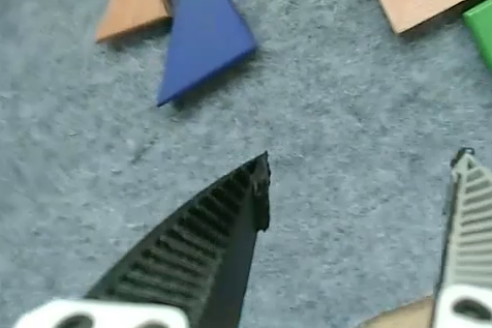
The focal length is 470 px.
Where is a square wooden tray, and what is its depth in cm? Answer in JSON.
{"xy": [408, 9], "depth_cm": 17.1}
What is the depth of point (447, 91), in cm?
18.2
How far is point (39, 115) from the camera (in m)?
0.210
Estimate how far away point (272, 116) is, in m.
0.194
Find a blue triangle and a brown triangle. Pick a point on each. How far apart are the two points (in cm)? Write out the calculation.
Blue triangle: at (211, 37), depth ≈ 18.3 cm
Brown triangle: at (137, 4), depth ≈ 18.5 cm
Gap across the image ≈ 3.2 cm
Depth gap = 18.5 - 18.3 = 0.2 cm
Straight-line distance = √(gap across the image² + depth gap²) = √(3.2² + 0.2²) = 3.2 cm
